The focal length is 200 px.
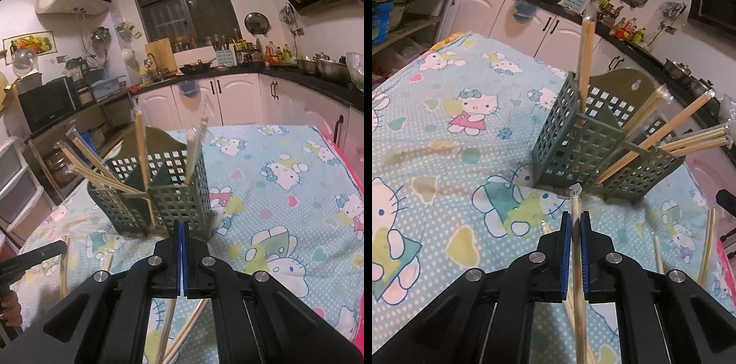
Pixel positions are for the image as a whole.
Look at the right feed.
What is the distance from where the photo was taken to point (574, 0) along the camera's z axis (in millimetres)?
1346

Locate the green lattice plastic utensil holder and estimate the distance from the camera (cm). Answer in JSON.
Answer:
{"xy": [591, 144], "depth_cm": 20.3}

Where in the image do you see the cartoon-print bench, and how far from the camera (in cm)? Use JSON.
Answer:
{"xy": [410, 144], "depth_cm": 18.6}

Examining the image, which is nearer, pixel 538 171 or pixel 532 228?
pixel 532 228

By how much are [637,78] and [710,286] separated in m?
0.37

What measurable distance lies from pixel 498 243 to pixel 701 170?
2.188 ft

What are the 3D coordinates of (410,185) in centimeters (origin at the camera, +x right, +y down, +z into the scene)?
(-14.3, 0.5, 16.4)

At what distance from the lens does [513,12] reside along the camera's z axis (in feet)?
3.37

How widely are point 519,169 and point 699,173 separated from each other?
2.020 feet

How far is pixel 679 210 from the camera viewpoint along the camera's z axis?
34.2cm

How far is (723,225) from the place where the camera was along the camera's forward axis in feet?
1.47

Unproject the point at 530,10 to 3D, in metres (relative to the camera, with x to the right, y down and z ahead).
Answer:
(-0.194, -1.133, 0.994)

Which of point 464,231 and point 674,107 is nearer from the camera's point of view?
point 464,231

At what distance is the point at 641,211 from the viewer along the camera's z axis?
291 millimetres

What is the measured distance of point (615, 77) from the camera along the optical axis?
21.3 centimetres

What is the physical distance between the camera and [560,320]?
0.15 metres

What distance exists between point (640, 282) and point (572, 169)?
17.6 cm

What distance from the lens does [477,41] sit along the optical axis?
415mm

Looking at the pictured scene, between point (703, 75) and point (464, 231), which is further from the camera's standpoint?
point (703, 75)
